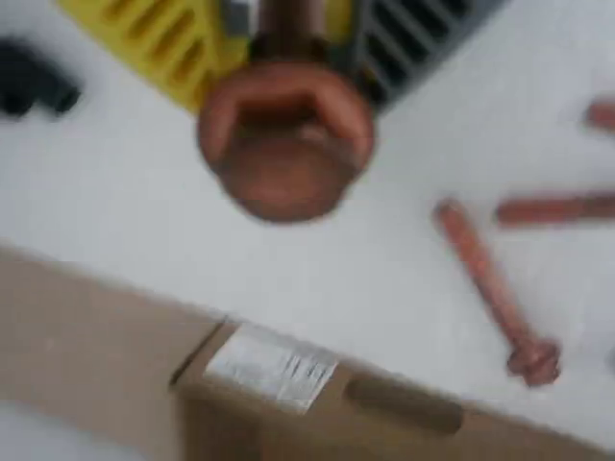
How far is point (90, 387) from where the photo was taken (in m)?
0.247

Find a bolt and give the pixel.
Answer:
[285, 143]

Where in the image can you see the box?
[403, 424]
